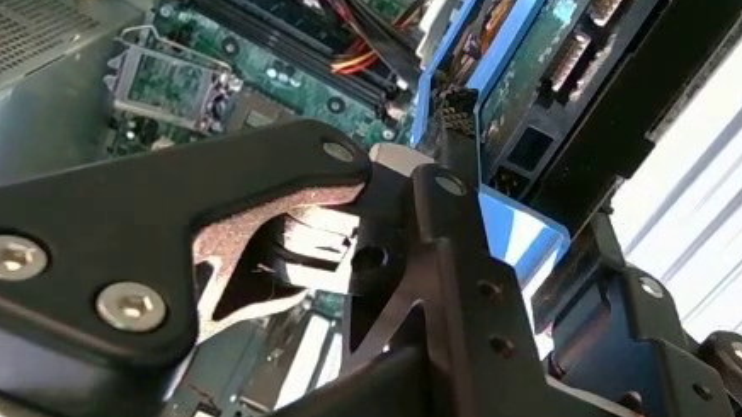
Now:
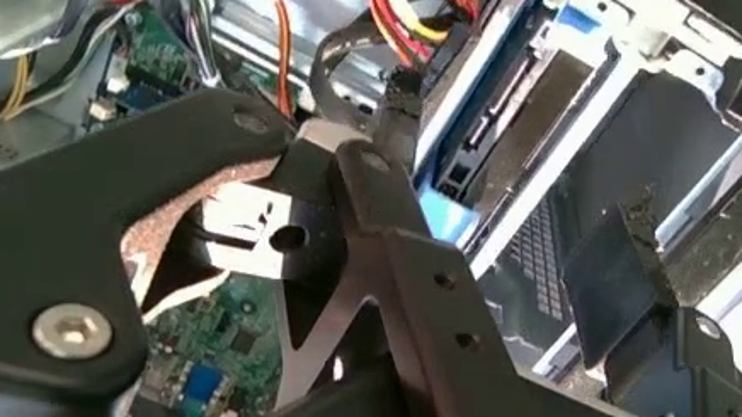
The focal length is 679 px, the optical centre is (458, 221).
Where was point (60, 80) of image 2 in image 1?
out of view
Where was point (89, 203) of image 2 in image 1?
on the gripper
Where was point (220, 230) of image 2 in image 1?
moved
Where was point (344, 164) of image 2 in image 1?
on the gripper
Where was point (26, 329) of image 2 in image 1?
on the gripper
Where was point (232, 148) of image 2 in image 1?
on the gripper
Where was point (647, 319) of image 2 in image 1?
on the gripper
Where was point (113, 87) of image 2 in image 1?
out of view
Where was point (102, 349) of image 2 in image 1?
on the gripper
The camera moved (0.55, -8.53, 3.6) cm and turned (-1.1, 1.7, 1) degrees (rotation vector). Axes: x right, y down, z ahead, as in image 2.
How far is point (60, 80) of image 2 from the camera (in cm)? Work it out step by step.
In image 1: out of view, so can't triangulate
Depth ≈ 35.5 cm
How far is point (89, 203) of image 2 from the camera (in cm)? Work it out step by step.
In image 1: it moves with the camera, so can't triangulate
Depth ≈ 7.6 cm
